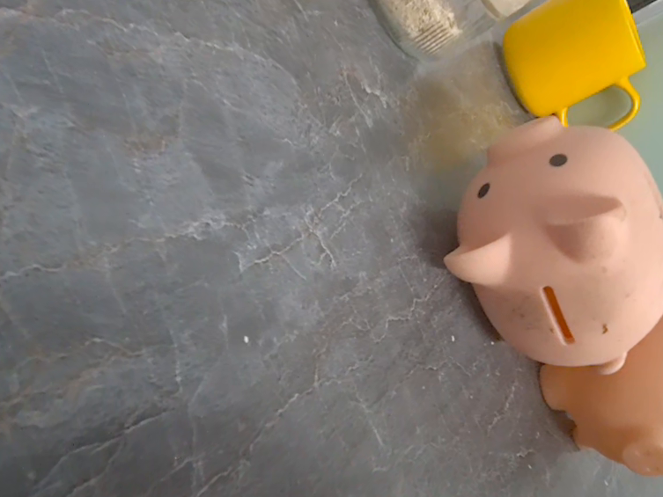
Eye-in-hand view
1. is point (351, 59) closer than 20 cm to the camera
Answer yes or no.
no
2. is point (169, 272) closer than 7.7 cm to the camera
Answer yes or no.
no
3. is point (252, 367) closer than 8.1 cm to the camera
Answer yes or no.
no
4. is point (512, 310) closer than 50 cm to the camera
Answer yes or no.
yes
